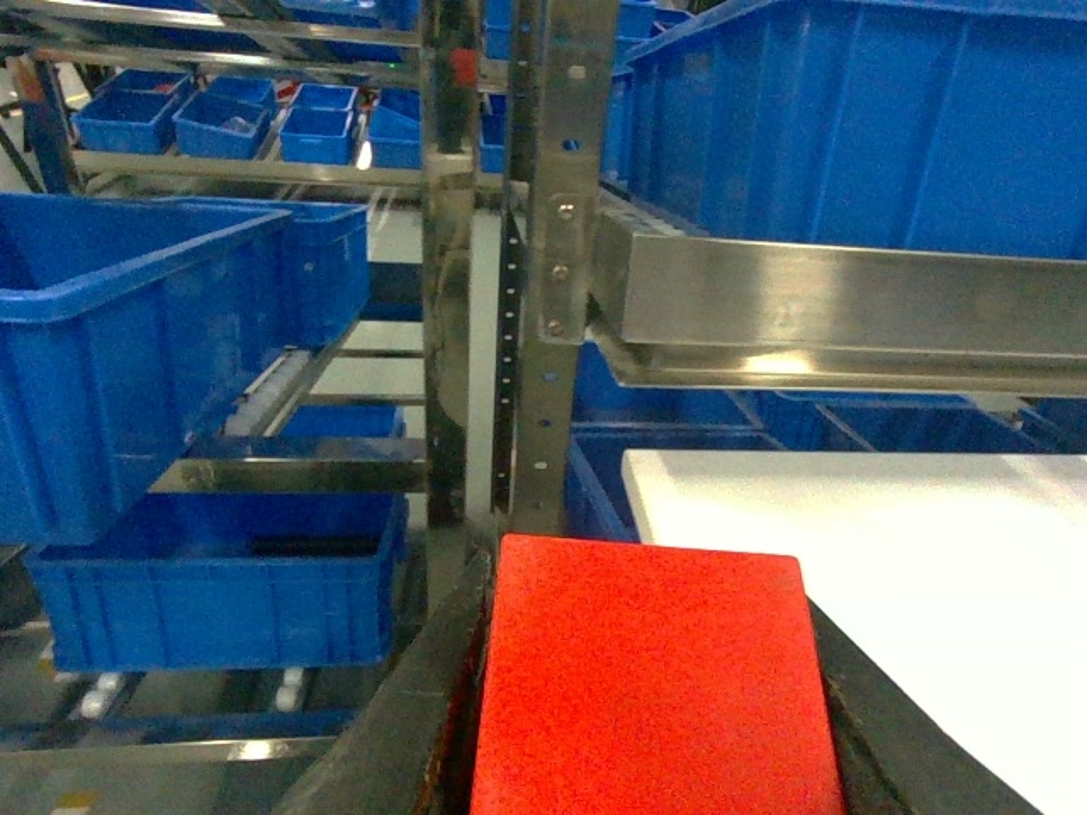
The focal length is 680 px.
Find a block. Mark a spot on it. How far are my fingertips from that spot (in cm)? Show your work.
Where the fingertips would meet: pixel (618, 575), depth: about 10.1 cm
Block: pixel (656, 681), depth: about 6.9 cm
Forward = object depth - fingertip depth = 6.9 - 10.1 = -3.2 cm
Right of the fingertips: about 0.1 cm
Down from the fingertips: about 0.3 cm
Distance = sqrt(forward^2 + right^2 + down^2) = sqrt((-3.2)^2 + 0.1^2 + 0.3^2) = 3.2 cm
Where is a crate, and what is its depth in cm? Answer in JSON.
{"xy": [119, 342], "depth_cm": 45.1}
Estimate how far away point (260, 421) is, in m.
0.70
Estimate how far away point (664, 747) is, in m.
0.07
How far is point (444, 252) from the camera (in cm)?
52.2
